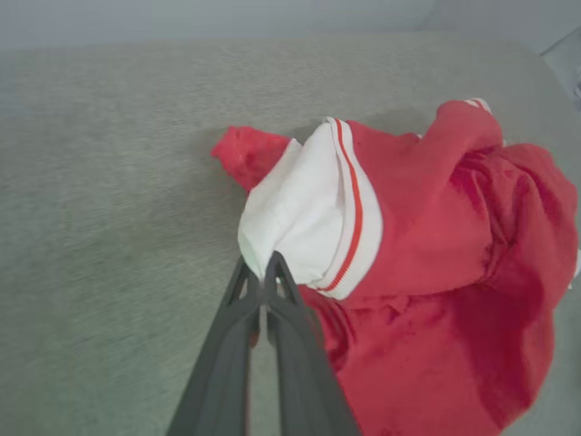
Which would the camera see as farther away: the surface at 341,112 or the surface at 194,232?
That would be the surface at 341,112.

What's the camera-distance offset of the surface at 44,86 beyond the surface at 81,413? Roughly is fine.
About 38 mm.

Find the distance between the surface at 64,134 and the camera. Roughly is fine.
163 mm from the camera.

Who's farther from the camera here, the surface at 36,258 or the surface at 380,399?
The surface at 380,399 is deeper.

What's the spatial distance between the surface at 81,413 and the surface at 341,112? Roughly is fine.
It comes to 262 mm.

